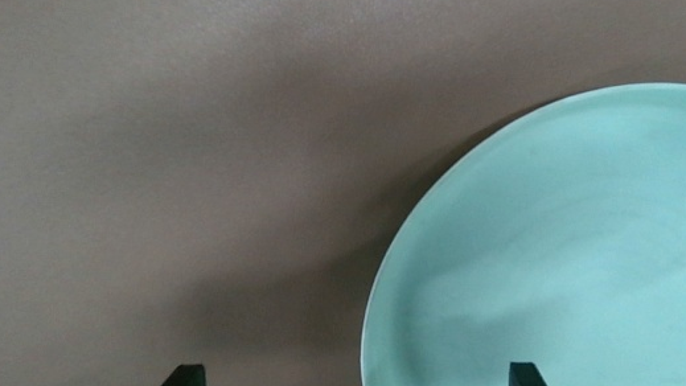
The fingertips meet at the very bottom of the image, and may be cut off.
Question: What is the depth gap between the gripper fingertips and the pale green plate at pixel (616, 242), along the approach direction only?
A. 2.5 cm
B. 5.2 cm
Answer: A.

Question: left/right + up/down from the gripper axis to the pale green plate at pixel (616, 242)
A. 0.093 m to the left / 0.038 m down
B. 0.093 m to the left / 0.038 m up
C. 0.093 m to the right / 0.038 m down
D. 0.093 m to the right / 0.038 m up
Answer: D.

